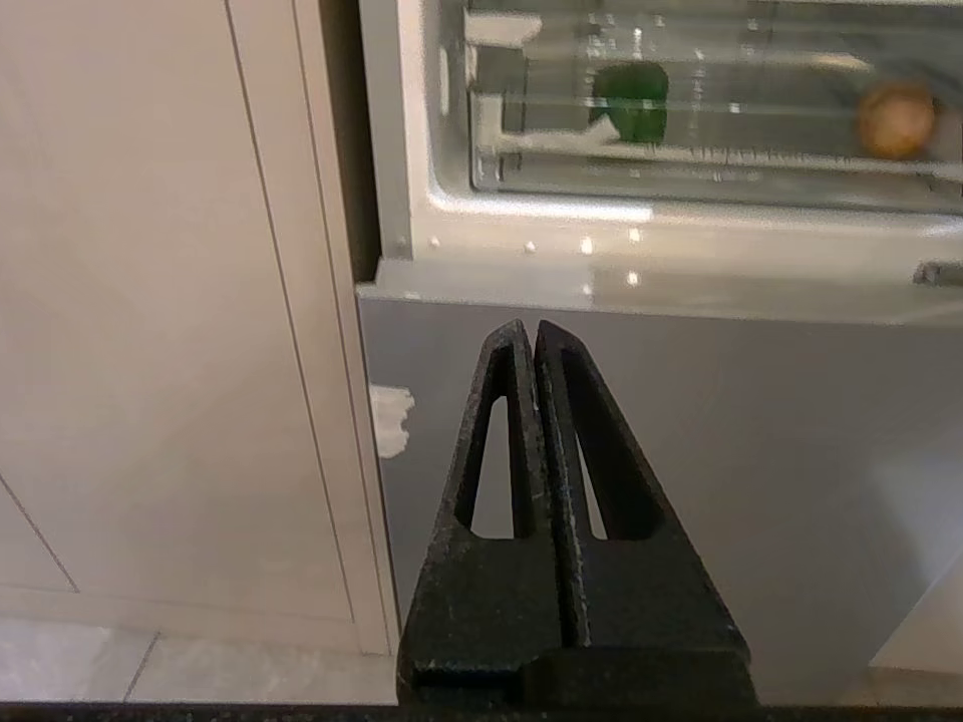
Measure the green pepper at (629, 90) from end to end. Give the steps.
Physical size ≈ 6.7 cm
Opposite edges: (627, 141), (631, 62)
Apparent size = √((631 − 627)² + (141 − 62)²) = 79 px
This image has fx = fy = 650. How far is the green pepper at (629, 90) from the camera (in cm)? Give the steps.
Distance from the camera = focal length × physical size ÷ apparent size = 650 × 6.7 ÷ 79 = 55.1 cm
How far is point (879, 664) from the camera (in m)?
1.052
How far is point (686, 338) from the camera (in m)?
0.557
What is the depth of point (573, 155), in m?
0.592
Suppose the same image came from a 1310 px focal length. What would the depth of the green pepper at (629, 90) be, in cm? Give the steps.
Distance from the camera = focal length × physical size ÷ apparent size = 1310 × 6.7 ÷ 79 = 111.1 cm
